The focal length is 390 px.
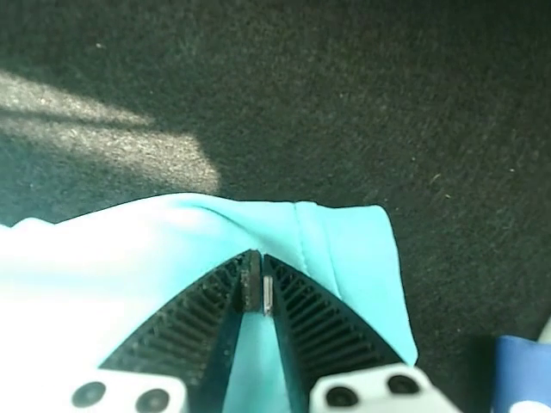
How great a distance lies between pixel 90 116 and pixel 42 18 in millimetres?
32

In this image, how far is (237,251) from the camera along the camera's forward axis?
0.403 ft

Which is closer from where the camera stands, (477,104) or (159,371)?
(159,371)

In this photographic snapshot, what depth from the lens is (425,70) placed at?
11.9 centimetres

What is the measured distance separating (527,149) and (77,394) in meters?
0.14

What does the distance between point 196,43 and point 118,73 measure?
0.03 m

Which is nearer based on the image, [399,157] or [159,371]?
[159,371]

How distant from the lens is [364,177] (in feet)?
0.40

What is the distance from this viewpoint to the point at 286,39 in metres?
0.12

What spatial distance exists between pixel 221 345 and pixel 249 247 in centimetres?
3.3

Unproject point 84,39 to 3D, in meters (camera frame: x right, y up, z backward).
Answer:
(-0.057, 0.049, -0.119)

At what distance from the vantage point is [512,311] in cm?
12.6

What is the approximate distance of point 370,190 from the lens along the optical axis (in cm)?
12.3

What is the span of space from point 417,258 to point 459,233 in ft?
0.05

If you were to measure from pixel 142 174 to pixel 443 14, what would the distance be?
0.10 meters

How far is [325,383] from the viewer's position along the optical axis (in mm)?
75

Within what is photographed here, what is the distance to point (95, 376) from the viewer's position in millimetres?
76

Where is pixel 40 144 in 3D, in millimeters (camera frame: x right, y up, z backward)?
(-72, 18, -122)

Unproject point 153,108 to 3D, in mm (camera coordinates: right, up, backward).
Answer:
(-36, 29, -121)

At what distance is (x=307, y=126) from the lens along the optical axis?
121 mm
